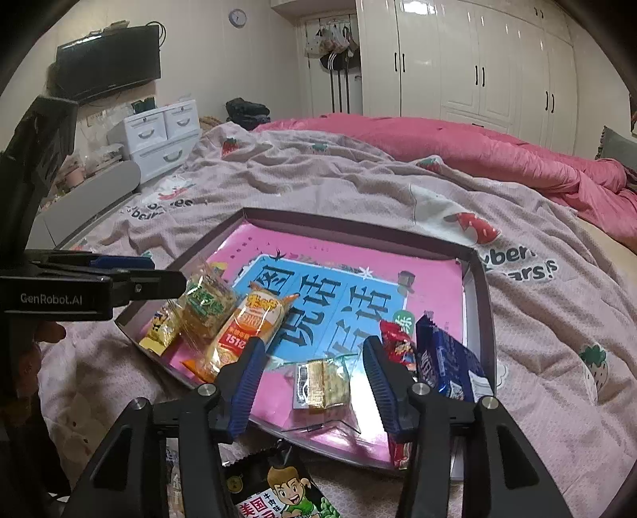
[request] How far away does the spot at [110, 228] sit from the point where this was shot?
[reply] 0.371 m
[request] For the spot at [481, 295] and the spot at [140, 285], whose distance to the camera is larger?
[reply] the spot at [481, 295]
[request] Hey, which is nearer the camera, the spot at [375, 262] or the spot at [419, 396]?
[reply] the spot at [419, 396]
[request] How far off is the spot at [164, 284] from whoever took this picture?
[reply] 0.133 m
[request] Between the spot at [375, 262] and the spot at [110, 228], what's the distance?
[reply] 0.515 m
[request] How far into the scene is the spot at [384, 149], counting from the camera?
[reply] 0.538 m
[request] Quick check: how far is the spot at [481, 295] from the spot at [164, 284]?
[reply] 0.254 m
